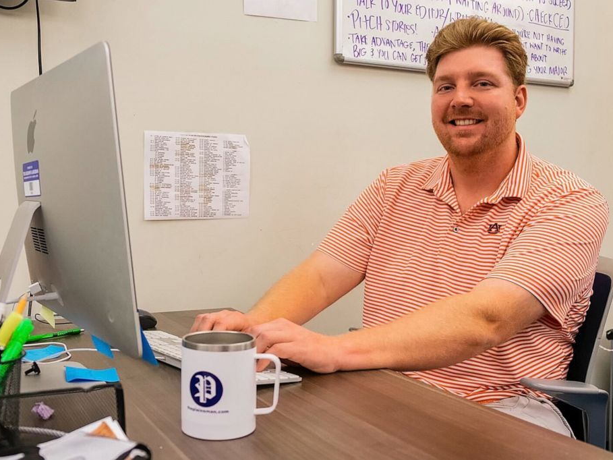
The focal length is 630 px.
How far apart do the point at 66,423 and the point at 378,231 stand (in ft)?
3.26

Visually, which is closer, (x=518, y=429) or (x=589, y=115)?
(x=518, y=429)

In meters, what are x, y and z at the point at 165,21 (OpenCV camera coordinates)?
(-0.38, -0.56, 1.69)

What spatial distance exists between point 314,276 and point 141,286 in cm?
53

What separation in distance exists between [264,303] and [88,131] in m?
0.70

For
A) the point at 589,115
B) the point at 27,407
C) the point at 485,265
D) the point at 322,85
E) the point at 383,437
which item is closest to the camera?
the point at 27,407

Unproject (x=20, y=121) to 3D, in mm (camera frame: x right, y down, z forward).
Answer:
(-408, -156, 893)

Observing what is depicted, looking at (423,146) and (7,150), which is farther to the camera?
(423,146)

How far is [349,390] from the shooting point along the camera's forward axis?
0.87m

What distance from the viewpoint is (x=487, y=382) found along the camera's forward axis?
122 cm

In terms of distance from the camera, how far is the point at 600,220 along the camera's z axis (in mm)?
1224

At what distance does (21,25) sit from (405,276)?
113 centimetres

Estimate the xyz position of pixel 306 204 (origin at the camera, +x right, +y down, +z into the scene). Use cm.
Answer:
(0, -8, 190)

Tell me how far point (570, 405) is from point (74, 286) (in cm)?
87

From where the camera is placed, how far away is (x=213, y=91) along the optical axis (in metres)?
1.75

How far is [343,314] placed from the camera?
1986 millimetres

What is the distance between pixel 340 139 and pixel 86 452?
1490 millimetres

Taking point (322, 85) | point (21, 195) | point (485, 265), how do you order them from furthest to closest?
point (322, 85) → point (485, 265) → point (21, 195)

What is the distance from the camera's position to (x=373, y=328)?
105 centimetres

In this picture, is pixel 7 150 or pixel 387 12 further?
pixel 387 12

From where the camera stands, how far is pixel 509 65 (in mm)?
1419

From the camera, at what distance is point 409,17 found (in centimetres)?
197

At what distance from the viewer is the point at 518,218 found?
4.15 ft
